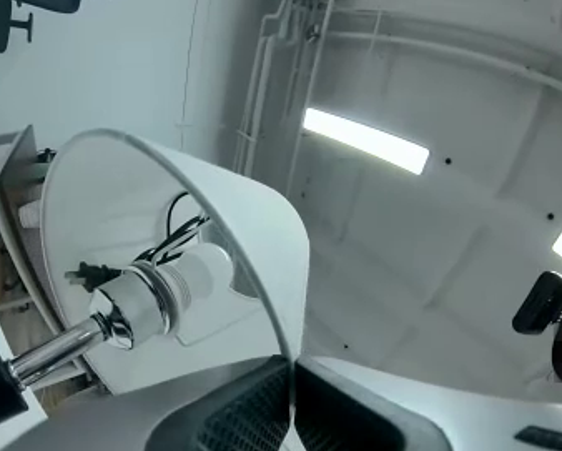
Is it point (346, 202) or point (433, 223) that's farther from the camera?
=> point (346, 202)
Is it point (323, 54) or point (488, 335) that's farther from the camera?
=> point (323, 54)
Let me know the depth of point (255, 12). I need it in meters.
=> 2.51 m
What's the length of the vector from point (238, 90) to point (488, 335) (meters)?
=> 4.08 m
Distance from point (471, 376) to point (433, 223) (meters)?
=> 1.93 m
